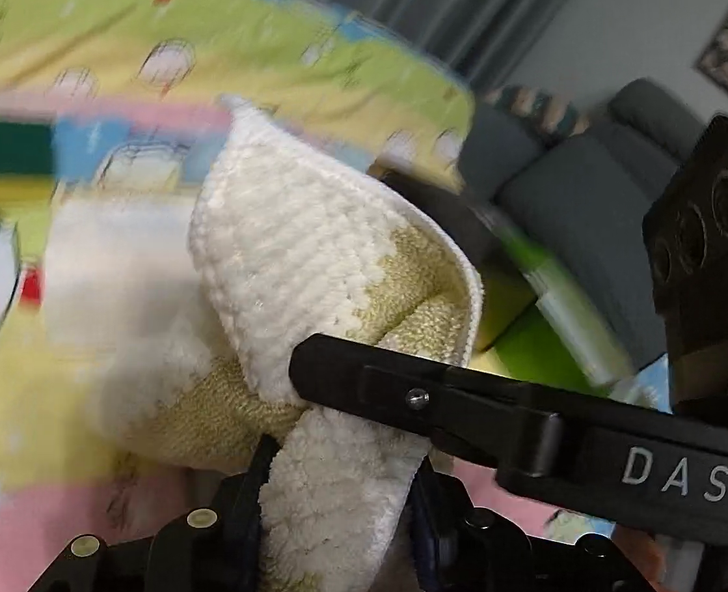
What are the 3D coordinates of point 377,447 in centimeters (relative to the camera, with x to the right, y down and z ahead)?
(0.4, 3.6, 9.1)

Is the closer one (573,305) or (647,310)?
(573,305)

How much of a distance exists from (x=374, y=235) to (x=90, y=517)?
0.159 meters

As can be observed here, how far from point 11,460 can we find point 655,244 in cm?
29.1

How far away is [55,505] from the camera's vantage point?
0.376 feet

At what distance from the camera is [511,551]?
61mm

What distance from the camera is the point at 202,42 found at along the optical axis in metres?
0.444

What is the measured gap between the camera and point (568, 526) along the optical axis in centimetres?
25.4

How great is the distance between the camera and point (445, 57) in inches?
47.30

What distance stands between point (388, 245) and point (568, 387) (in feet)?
0.883

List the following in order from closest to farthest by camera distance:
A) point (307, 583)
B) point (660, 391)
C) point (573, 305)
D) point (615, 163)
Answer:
1. point (307, 583)
2. point (573, 305)
3. point (660, 391)
4. point (615, 163)

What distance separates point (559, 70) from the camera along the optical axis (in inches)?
48.33

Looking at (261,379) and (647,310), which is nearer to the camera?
(261,379)

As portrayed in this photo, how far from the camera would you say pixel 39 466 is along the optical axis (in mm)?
121

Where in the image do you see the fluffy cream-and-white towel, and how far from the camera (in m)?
(319, 297), 0.108 m

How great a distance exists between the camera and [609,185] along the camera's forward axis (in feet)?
2.746

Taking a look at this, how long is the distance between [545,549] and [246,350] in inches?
3.58

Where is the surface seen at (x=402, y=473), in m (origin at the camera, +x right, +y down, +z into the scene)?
(0.010, 0.042, 0.089)
